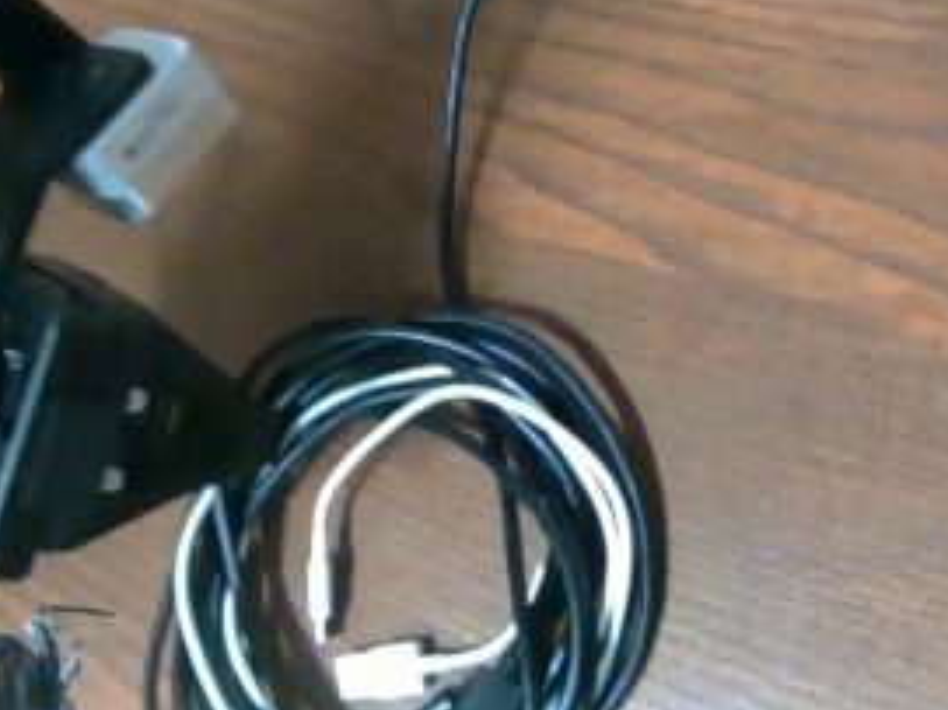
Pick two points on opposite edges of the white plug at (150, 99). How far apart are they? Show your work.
Real size: about 4.4 cm
Endpoints: (74, 186), (194, 50)
Apparent size = sqrt((194 - 74)^2 + (186 - 50)^2) = 181 px
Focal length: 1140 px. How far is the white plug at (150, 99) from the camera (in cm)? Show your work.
Distance = focal length * real size / apparent size = 1140 * 4.4 / 181 = 27.7 cm
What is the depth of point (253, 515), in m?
0.34
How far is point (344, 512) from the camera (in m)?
0.34
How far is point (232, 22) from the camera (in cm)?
41.9
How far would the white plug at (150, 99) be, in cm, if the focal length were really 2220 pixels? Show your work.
Distance = focal length * real size / apparent size = 2220 * 4.4 / 181 = 54.0 cm
